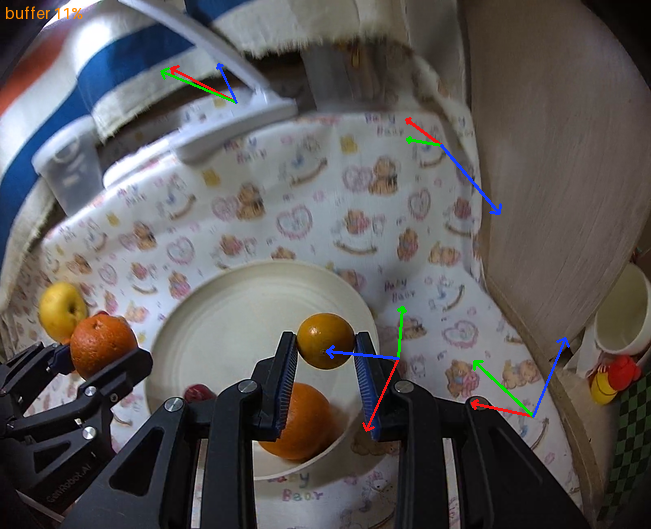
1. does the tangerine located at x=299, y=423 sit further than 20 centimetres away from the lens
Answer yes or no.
no
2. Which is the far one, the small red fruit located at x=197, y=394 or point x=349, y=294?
point x=349, y=294
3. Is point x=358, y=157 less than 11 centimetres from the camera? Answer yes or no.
no
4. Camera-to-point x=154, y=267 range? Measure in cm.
24.6
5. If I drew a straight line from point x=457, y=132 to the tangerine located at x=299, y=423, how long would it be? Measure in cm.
26.7
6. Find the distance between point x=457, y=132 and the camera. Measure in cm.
18.8
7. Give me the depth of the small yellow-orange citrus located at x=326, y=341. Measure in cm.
11.0
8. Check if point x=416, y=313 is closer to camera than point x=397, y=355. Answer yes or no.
no
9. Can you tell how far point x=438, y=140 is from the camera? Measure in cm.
21.3
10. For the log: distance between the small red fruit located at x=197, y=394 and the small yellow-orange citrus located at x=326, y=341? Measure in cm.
11.8
